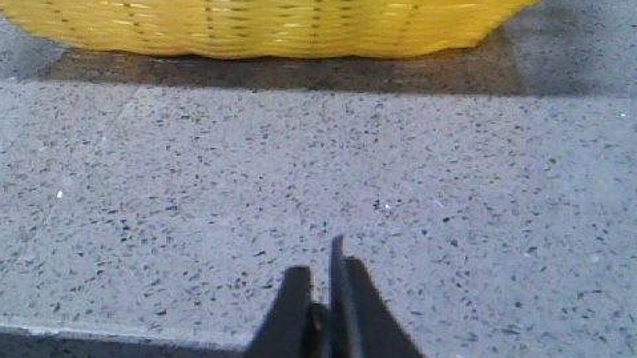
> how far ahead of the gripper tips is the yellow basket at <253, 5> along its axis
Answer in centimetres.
17.5 centimetres
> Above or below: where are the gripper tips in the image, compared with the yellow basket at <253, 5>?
Below
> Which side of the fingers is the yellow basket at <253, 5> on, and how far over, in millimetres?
Left: 29 millimetres
